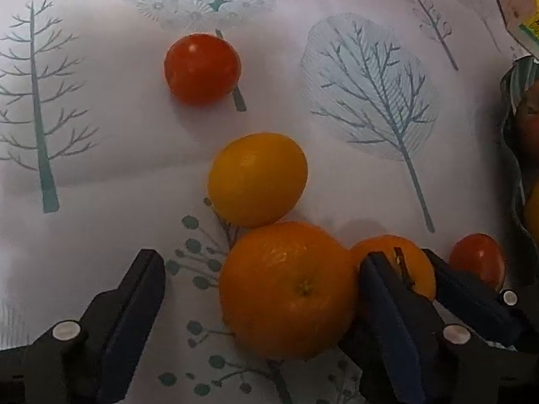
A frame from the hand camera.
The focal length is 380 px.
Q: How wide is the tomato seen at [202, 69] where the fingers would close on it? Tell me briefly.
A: 2.8 centimetres
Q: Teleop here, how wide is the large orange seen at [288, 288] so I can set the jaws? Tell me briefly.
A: I'd estimate 4.2 centimetres.
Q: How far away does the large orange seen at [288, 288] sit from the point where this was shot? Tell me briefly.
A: That's 10.3 centimetres.
